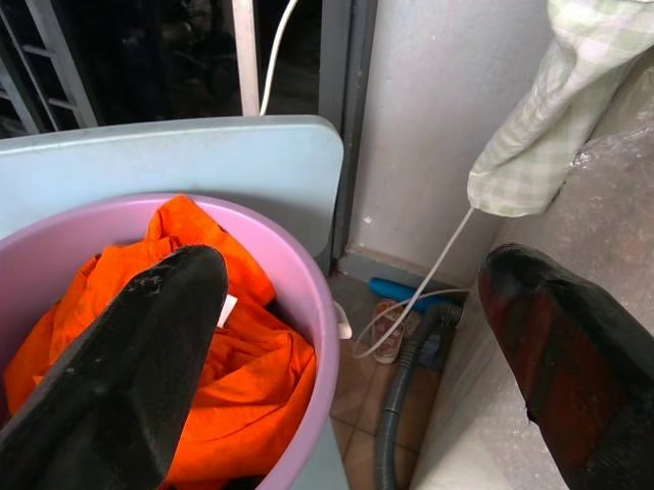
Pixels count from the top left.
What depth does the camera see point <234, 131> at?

Around 408mm.

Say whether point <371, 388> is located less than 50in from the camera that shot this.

Yes.

